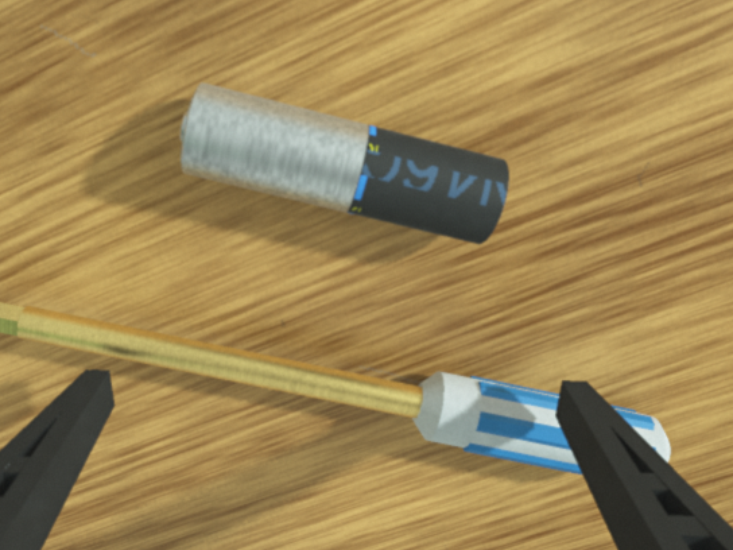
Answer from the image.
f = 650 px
The camera depth at the screwdriver at column 431, row 403 is 12 centimetres.
Looking through the camera, the battery at column 342, row 165 is about 10 centimetres away.
In the depth comparison of the surface at column 536, row 115 and the surface at column 318, row 530, the closer one is the surface at column 536, row 115.
The camera depth at the surface at column 151, row 73 is 10 centimetres.
The camera sees the surface at column 694, row 50 at a depth of 11 centimetres.
